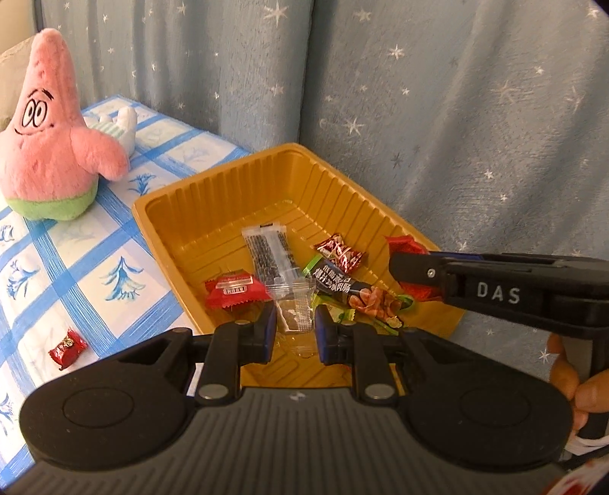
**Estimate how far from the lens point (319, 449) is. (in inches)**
1.7in

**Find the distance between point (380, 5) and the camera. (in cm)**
25.4cm

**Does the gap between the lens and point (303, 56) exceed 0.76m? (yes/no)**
no

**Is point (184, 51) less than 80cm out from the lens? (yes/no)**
yes

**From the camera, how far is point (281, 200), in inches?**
14.1in

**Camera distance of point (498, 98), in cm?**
23.2cm

